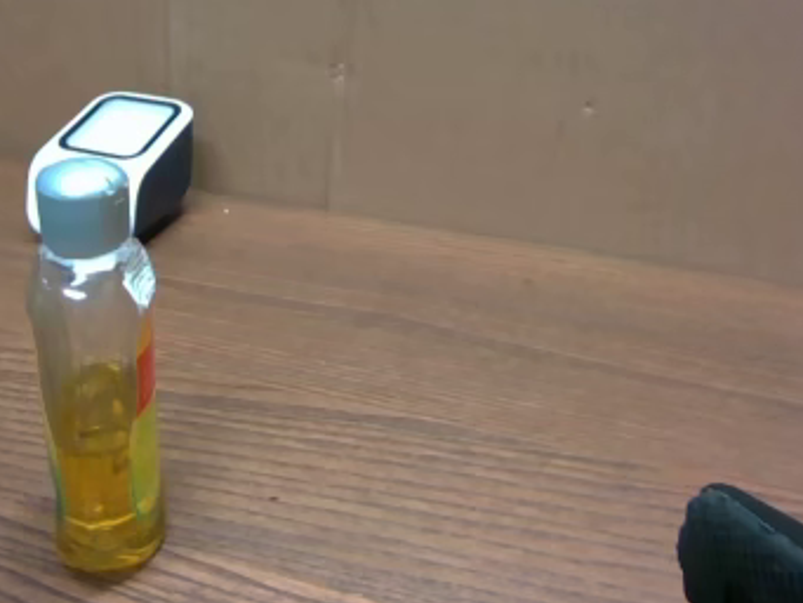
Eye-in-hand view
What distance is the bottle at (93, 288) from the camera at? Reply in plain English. It's 263 millimetres away.
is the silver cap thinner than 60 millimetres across Yep
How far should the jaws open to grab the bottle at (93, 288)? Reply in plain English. My estimate is 40 millimetres.
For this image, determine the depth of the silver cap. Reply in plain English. Roughly 254 millimetres from the viewpoint.
